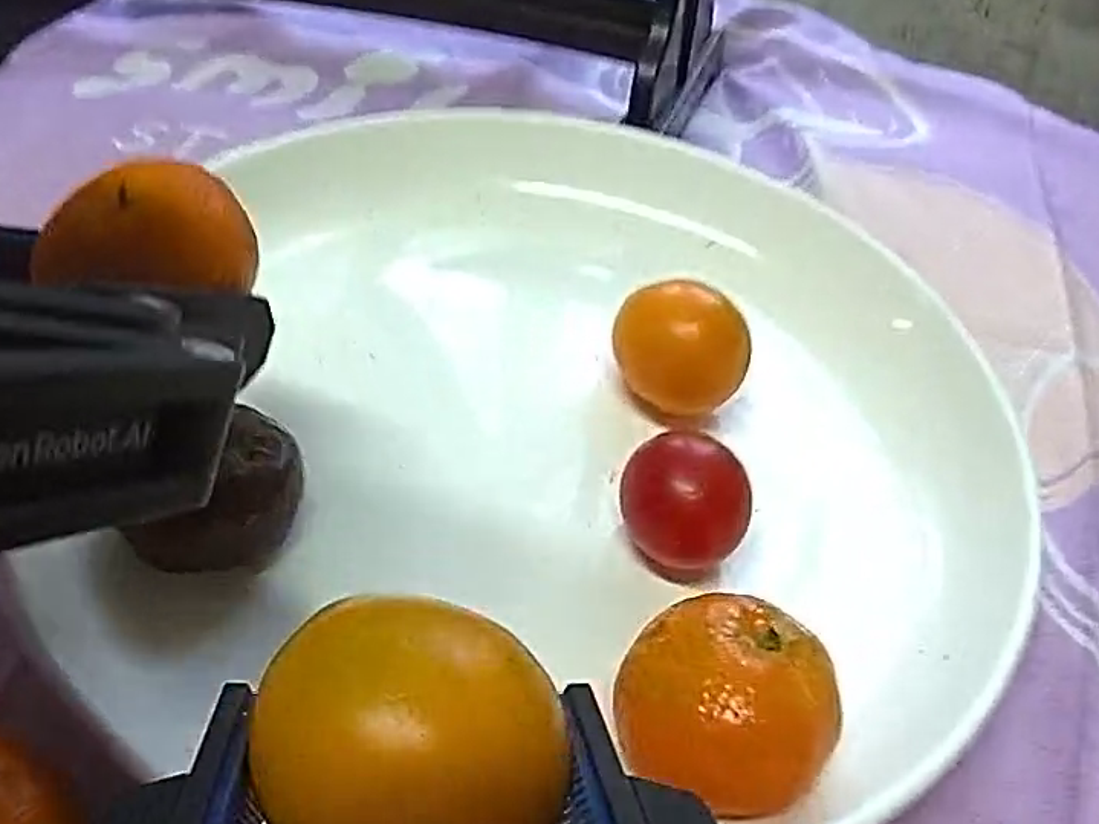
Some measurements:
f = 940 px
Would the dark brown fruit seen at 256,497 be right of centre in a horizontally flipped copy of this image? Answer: Yes.
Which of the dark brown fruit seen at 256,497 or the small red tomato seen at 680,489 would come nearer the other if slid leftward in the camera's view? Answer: The small red tomato.
